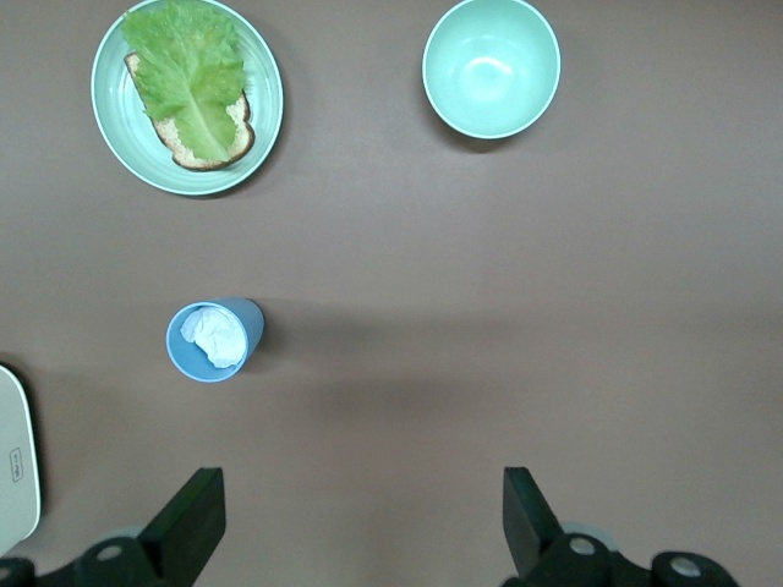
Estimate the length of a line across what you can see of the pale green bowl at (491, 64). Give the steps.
Actual size ≈ 13.5 cm
Opposite edges: (422, 69), (559, 69)
Apparent size = 559 - 422 = 137 px
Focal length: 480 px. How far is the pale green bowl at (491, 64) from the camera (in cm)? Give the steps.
Distance = focal length · actual size / apparent size = 480 · 13.5 / 137 = 47.3 cm
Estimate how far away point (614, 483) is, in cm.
59.3
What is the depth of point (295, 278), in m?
0.549
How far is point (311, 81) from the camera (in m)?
0.513
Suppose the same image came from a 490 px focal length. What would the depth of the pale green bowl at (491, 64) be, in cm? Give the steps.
Distance = focal length · actual size / apparent size = 490 · 13.5 / 137 = 48.3 cm
